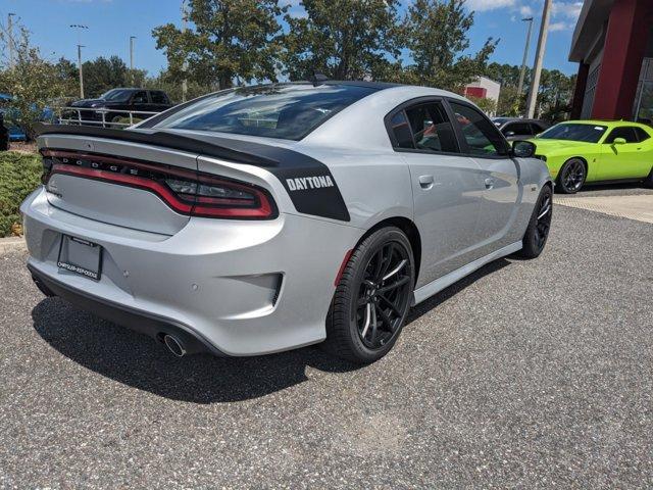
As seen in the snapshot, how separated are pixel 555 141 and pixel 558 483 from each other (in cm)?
944

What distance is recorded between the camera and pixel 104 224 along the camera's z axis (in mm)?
2475

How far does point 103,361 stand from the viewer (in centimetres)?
288

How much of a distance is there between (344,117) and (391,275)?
0.90 m

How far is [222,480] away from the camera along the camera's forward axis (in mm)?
2043

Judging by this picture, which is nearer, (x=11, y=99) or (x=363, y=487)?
(x=363, y=487)

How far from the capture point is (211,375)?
2.80 metres

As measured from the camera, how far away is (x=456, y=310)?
388cm

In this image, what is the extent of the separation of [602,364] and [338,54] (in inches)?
983

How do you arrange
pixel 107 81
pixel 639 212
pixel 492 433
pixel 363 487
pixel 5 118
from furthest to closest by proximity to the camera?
pixel 107 81
pixel 5 118
pixel 639 212
pixel 492 433
pixel 363 487

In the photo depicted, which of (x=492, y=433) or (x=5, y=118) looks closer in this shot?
(x=492, y=433)

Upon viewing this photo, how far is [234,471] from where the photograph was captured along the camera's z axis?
2.10 m

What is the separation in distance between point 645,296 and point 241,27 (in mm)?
23293

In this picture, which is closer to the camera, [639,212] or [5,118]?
[639,212]

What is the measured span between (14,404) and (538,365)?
2754mm

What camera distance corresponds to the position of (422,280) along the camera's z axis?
3.37 meters

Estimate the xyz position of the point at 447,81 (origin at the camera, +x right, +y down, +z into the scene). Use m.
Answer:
(5.83, -7.89, 25.77)

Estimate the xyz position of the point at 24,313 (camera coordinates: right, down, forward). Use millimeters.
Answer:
(-1948, 445, 3455)

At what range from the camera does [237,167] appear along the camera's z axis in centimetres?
214

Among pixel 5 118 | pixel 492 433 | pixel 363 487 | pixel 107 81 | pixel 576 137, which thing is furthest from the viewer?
pixel 107 81

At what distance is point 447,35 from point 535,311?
24.7 m

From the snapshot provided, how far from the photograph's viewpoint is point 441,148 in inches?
136

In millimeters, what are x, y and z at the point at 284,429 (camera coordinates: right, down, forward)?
(-189, 820, 2381)
